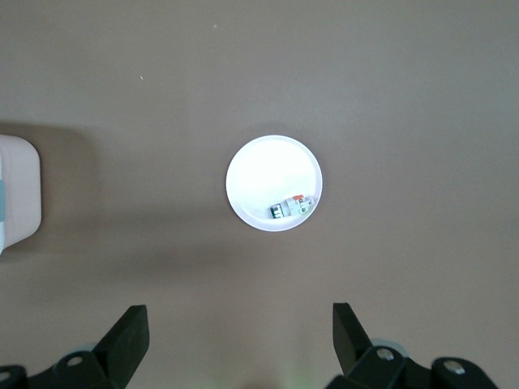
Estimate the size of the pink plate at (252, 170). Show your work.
Actual size ≈ 18.7 cm
Edges: (225, 183), (322, 183)
Size in the image = 322 - 225 = 97 px
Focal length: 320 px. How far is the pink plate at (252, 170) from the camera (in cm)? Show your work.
Depth = focal length × actual size / size in the image = 320 × 18.7 / 97 = 61.7 cm
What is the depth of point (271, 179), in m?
0.612
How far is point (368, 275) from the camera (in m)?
0.648
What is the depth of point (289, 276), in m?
0.645
